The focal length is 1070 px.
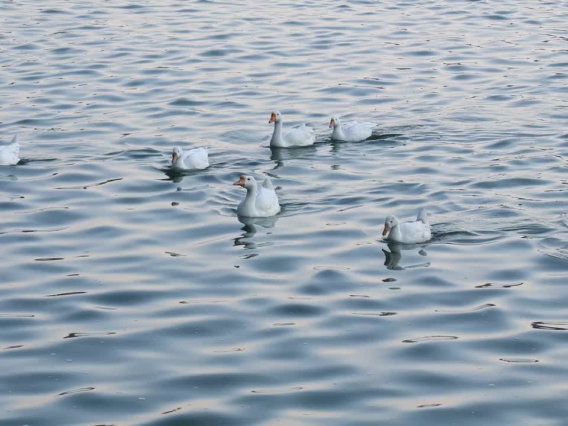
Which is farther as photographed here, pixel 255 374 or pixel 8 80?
pixel 8 80

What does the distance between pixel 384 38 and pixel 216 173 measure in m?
12.7

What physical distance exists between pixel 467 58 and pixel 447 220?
12.6 metres

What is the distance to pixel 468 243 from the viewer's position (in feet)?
49.5

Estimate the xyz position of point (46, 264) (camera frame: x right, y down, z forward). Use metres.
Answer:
(-3.19, 0.69, 14.45)

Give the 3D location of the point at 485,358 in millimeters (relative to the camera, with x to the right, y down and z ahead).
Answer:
(2147, 1555, 11419)

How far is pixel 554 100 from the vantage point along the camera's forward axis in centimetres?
2300

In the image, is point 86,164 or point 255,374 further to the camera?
point 86,164

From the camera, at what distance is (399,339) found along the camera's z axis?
470 inches

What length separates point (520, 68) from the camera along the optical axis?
86.1 feet

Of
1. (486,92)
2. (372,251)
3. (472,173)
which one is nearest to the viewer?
(372,251)

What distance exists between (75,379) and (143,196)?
6.81m

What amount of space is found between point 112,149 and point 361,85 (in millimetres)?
7357

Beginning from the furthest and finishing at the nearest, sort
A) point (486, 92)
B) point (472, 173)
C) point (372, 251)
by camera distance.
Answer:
point (486, 92) → point (472, 173) → point (372, 251)

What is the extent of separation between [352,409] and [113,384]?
247 cm

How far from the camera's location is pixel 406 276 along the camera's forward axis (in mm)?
14018

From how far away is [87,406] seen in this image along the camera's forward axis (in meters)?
10.5

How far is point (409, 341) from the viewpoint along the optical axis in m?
11.9

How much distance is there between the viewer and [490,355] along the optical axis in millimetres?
11497

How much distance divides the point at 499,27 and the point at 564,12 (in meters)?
3.18

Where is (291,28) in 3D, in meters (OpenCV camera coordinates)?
(0.24, -5.50, 32.03)

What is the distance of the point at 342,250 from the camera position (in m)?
14.9

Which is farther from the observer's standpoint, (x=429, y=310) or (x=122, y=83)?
(x=122, y=83)
